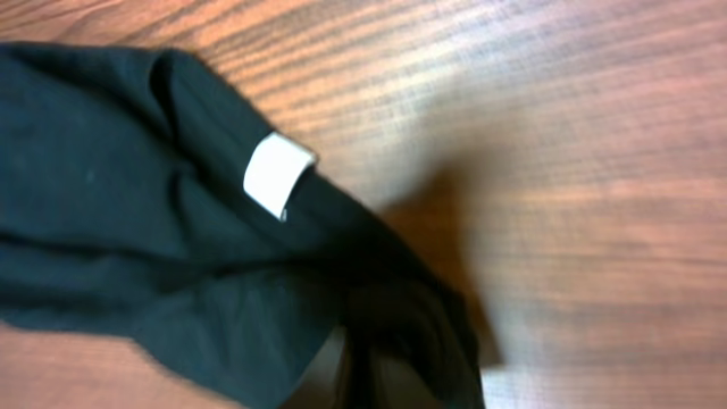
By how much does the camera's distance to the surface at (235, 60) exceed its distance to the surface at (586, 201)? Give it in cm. My estimate is 2.7 cm.
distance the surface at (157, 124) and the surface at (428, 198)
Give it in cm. Approximately 14.4 cm.
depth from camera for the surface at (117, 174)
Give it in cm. Depth: 19.0 cm.
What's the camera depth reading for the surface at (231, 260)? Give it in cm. I'd estimate 19.7 cm.
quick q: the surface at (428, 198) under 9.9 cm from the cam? no
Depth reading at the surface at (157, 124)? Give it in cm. Estimated at 19.0 cm.
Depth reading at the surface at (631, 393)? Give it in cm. 17.4 cm from the camera.
